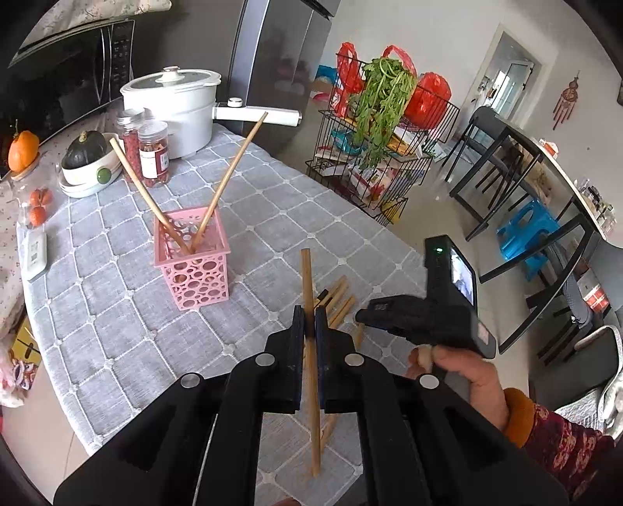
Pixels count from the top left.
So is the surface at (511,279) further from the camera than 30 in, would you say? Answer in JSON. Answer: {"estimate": true}
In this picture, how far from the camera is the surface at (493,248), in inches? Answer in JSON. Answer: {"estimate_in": 48.8}
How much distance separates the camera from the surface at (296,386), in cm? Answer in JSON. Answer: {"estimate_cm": 6.8}
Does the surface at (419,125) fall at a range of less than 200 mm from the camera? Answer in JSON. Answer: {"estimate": false}
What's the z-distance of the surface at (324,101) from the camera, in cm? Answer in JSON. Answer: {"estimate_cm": 220.7}
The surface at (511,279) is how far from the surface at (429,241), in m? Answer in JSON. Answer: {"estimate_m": 1.427}
